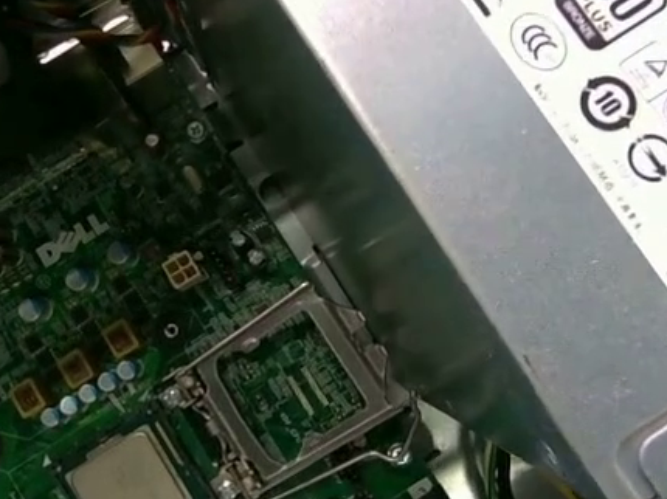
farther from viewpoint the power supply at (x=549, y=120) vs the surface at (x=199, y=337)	surface at (x=199, y=337)
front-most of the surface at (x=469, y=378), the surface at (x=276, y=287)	surface at (x=469, y=378)
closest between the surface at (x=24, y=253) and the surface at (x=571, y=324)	surface at (x=571, y=324)
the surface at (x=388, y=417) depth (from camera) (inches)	8
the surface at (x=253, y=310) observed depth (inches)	8
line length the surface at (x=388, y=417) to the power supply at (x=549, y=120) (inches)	6
